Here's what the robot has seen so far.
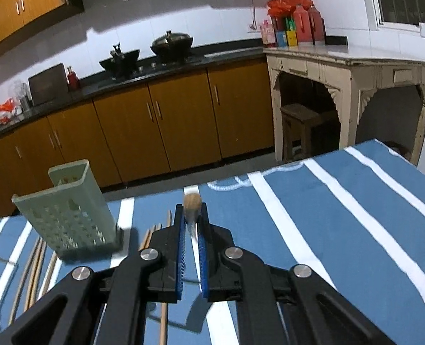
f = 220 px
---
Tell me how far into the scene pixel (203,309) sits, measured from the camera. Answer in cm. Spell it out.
twenty-three centimetres
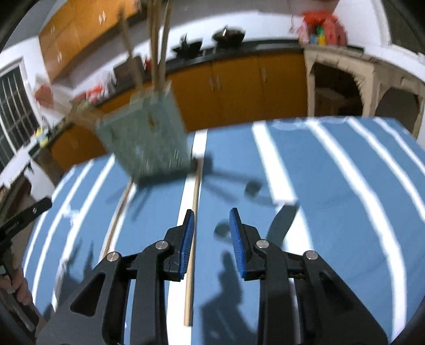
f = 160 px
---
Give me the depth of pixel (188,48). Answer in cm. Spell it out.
one hundred thirteen centimetres
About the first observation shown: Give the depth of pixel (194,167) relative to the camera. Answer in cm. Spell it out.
one hundred sixty-six centimetres
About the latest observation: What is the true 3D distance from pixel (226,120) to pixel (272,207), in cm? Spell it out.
one hundred thirty-four centimetres
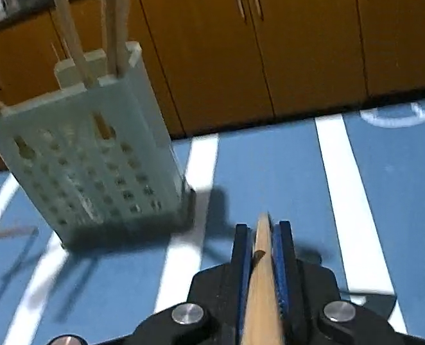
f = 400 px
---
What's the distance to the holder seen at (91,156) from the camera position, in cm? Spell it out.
twenty-eight centimetres
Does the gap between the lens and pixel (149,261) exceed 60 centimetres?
no
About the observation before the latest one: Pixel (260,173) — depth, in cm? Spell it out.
twenty-five centimetres
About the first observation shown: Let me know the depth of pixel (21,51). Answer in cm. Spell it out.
one hundred twenty-seven centimetres
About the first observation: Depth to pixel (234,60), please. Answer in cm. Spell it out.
one hundred twenty-seven centimetres
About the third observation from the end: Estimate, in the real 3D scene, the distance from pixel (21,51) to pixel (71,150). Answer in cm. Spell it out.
one hundred twenty-seven centimetres
